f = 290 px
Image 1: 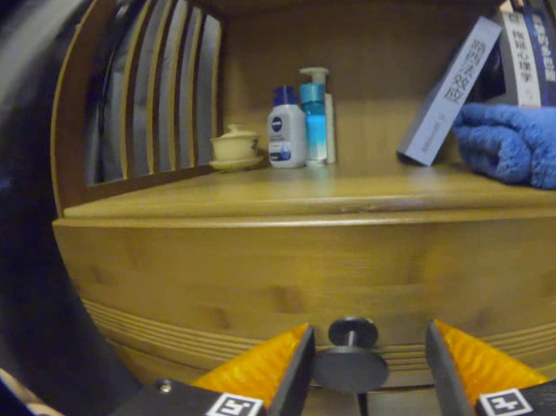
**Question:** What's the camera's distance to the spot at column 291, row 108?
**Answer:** 40.8 cm

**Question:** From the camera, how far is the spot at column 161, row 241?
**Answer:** 17.5 cm

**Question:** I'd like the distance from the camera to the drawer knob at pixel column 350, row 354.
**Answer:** 10.9 cm

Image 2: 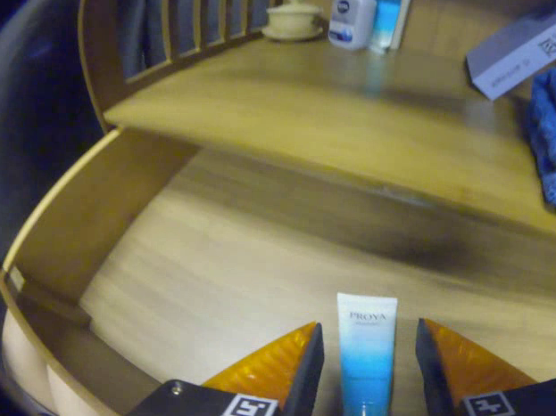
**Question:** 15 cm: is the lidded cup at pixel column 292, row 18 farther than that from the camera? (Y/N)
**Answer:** Y

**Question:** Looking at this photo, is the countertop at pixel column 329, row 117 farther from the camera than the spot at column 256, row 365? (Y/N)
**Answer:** Y

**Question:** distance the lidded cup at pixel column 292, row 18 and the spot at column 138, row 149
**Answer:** 27.2 cm

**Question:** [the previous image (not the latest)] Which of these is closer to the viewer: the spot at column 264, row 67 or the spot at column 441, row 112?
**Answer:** The spot at column 441, row 112

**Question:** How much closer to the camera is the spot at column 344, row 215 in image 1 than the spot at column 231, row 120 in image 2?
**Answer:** 6.1 cm

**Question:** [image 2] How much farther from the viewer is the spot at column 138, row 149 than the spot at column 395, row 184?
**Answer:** 13.8 cm

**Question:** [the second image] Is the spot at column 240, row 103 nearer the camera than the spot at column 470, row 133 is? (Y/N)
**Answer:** N

